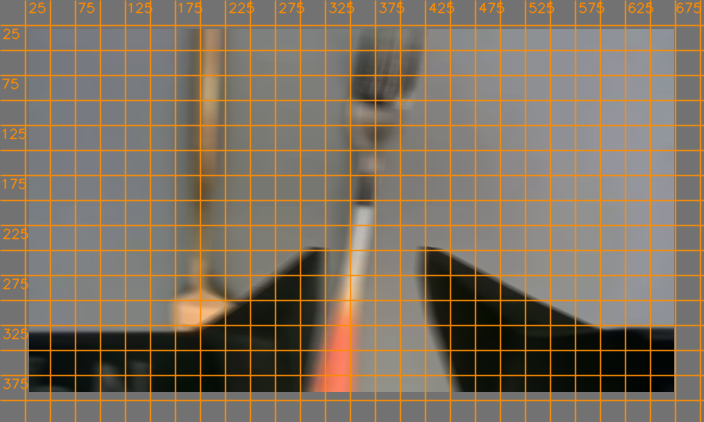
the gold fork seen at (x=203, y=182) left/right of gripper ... Left.
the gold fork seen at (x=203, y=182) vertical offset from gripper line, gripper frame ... Up by 19 mm.
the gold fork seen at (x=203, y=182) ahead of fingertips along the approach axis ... 35 mm.
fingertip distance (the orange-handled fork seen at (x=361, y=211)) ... 36 mm.
